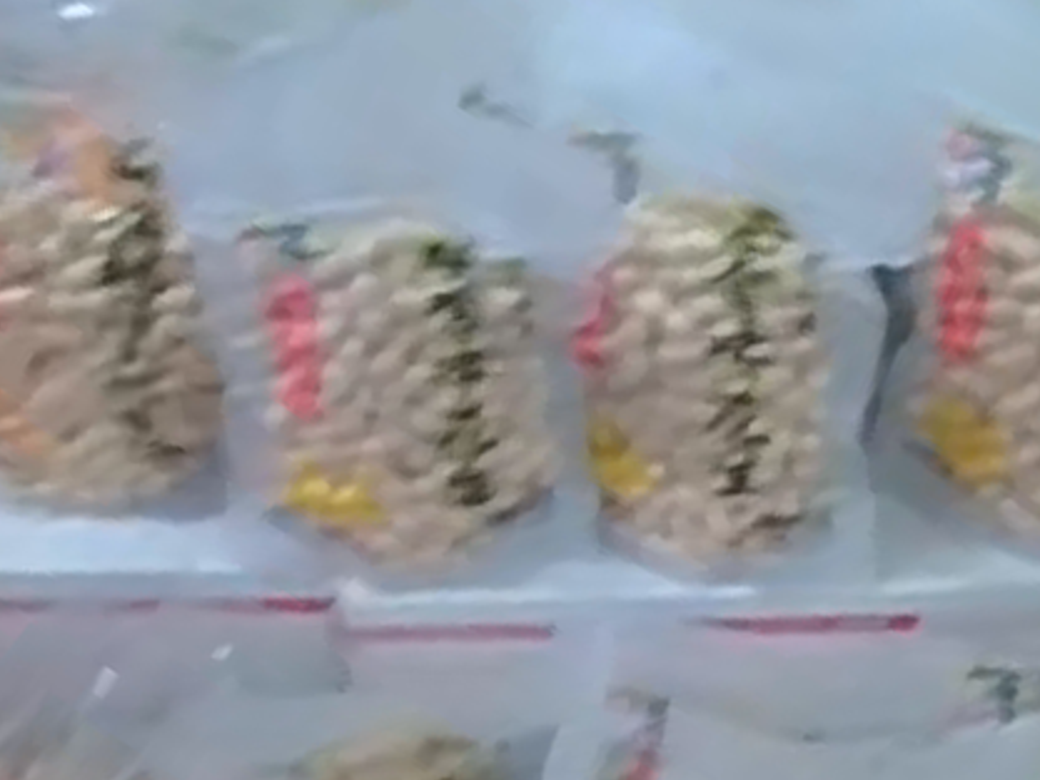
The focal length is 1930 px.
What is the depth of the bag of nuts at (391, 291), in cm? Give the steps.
Opposite edges: (405, 11), (405, 571)
Physical size: about 21.4 cm
Size in the image = 571 - 11 = 560 px
Distance from the camera = focal length * physical size / size in the image = 1930 * 21.4 / 560 = 73.8 cm
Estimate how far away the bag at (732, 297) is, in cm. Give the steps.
Opposite edges: (710, 84), (706, 579)
Physical size: about 19.1 cm
Size in the image = sqrt((710 - 706)^2 + (579 - 84)^2) = 495 px
Distance from the camera = focal length * physical size / size in the image = 1930 * 19.1 / 495 = 74.5 cm
